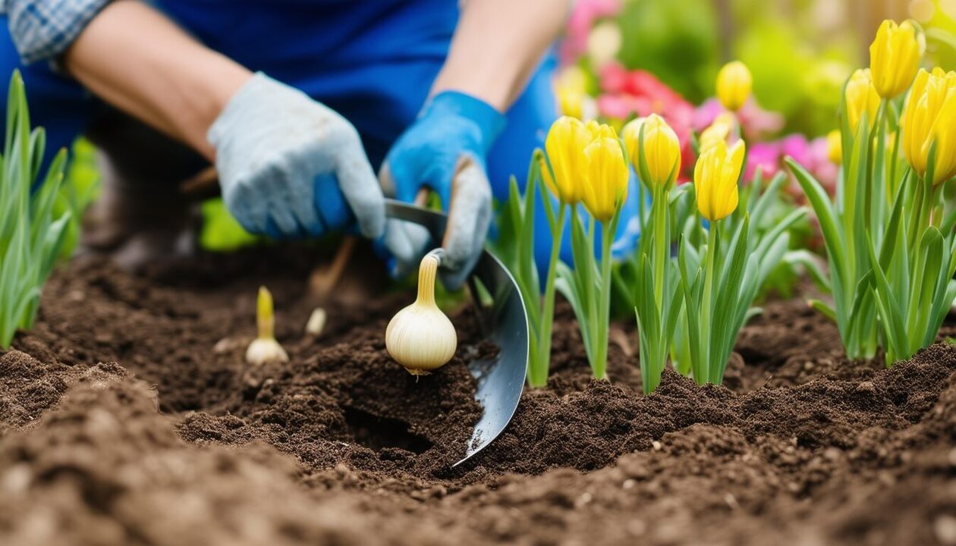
**Question:** Along its longest axis, how long is the tulip stem at pixel [548, 302]?
a: 0.068 m
b: 0.590 m
c: 0.287 m
d: 0.139 m
**Answer:** d

**Question:** For the blue gardening glove at pixel [451, 177], is its width over 0.2 m?
a: No
b: Yes
**Answer:** a

**Question:** To grasp the tulip stem at pixel [548, 302], what opening width is needed?
**Answer:** 0.007 m.

